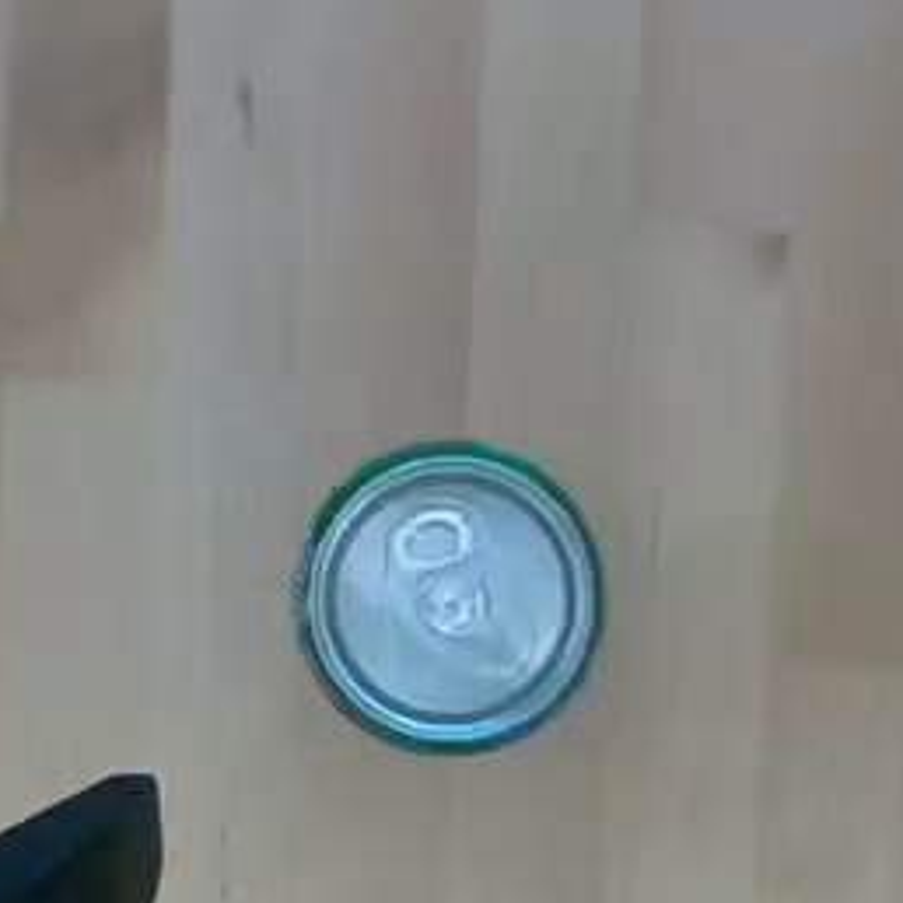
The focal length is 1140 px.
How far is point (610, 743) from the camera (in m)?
0.341
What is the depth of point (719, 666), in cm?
34.0
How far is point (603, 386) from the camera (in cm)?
33.9
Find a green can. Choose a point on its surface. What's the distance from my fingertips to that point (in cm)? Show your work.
Where the fingertips would meet: at (531, 822), depth: about 11.0 cm
Green can: at (453, 596), depth: about 21.5 cm
Ahead = object depth - fingertip depth = 21.5 - 11.0 = 10.5 cm
Right of the fingertips: about -0.5 cm
Down from the fingertips: about -2.4 cm
Straight-line distance = sqrt(ahead^2 + right^2 + down^2) = sqrt(10.5^2 + (-0.5)^2 + (-2.4)^2) = 10.8 cm
